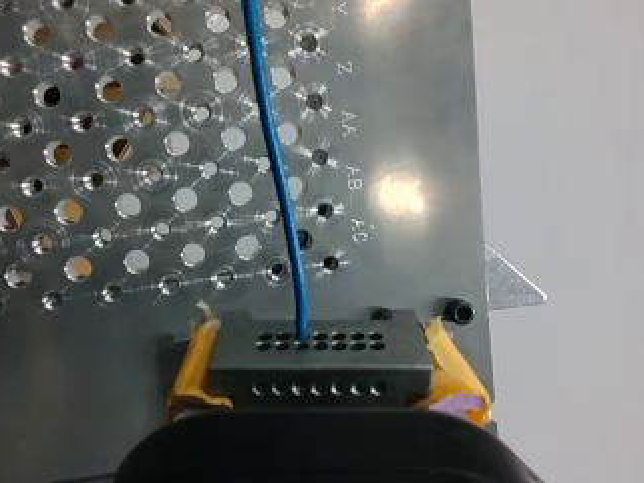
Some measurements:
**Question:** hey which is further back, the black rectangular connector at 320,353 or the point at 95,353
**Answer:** the point at 95,353

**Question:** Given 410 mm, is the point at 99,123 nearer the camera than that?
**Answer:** yep

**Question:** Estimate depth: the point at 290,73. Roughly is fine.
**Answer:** 219 mm

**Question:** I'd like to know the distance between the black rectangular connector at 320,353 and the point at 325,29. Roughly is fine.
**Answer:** 142 mm

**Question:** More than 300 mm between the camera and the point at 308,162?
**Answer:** nope

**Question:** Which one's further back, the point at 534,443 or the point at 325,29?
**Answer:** the point at 534,443

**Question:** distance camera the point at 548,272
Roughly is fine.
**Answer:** 271 mm

